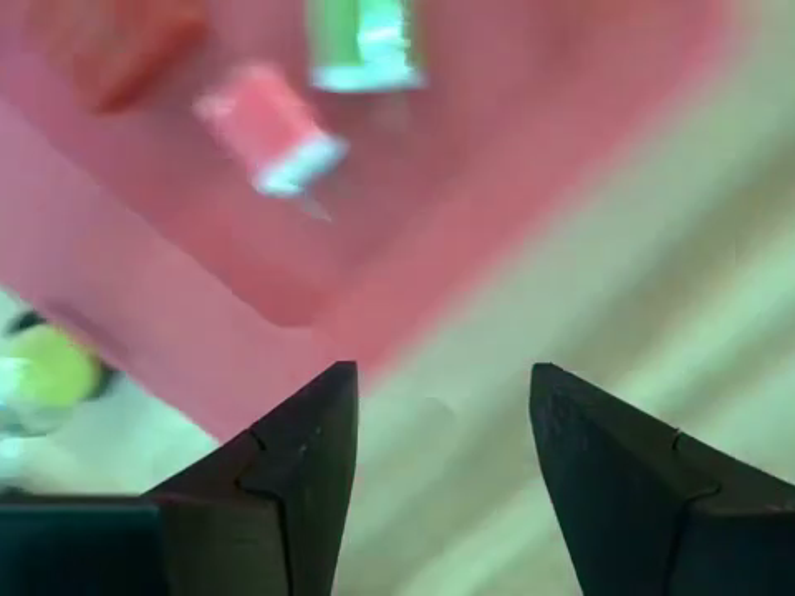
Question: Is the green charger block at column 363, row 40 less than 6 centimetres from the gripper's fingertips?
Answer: No.

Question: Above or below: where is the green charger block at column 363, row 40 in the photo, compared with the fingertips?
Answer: Above.

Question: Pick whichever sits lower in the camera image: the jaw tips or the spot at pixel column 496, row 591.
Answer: The spot at pixel column 496, row 591.

